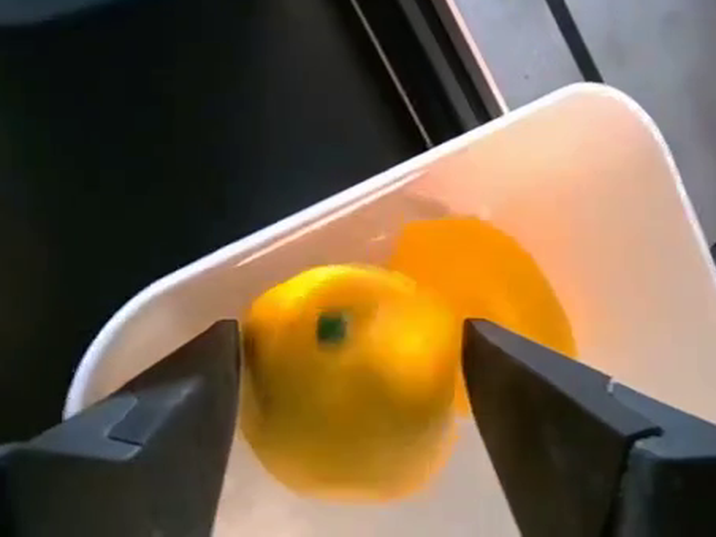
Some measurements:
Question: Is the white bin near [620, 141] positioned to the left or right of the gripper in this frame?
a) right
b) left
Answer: a)

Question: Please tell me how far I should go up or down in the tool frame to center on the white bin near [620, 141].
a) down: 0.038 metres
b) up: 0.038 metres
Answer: b)

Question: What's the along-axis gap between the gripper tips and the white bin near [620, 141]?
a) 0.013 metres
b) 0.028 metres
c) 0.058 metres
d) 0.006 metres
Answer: b)

